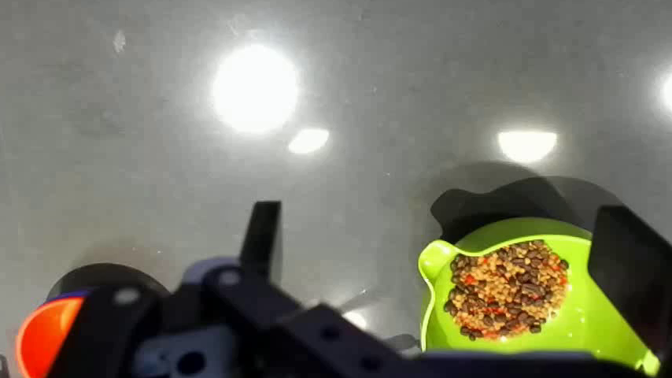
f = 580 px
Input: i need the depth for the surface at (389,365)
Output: Depth: 8.6 cm.
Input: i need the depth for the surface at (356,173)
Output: Depth: 52.3 cm.
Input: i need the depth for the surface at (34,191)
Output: Depth: 53.4 cm.
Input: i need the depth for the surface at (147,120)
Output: Depth: 50.8 cm.
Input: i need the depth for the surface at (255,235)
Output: Depth: 13.8 cm.
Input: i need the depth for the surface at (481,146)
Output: Depth: 51.1 cm.
